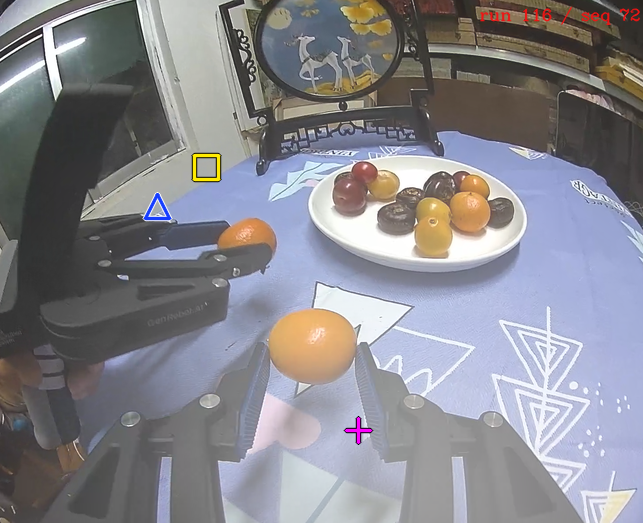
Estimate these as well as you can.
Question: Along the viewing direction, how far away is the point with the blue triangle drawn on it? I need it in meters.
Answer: 1.185

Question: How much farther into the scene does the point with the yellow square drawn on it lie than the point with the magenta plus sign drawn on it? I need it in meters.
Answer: 1.205

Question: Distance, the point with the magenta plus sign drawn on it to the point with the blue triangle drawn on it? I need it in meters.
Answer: 1.401

